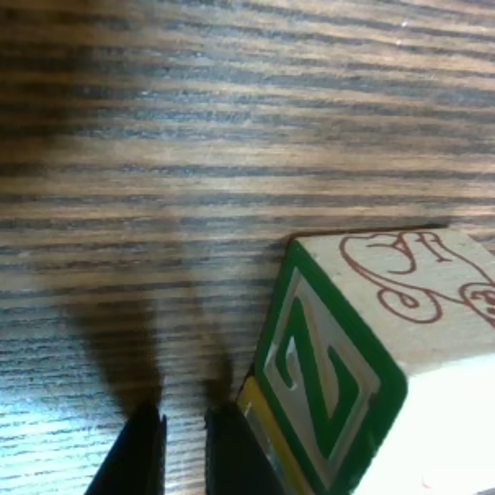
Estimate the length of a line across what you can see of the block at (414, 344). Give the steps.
Actual size ≈ 4.3 cm
Opposite edges: (302, 480), (489, 255)
Size in pixels = √((489 - 302)² + (480 - 255)²) = 293 px
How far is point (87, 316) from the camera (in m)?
0.08
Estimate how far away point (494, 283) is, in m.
0.07
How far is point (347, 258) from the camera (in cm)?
7.5
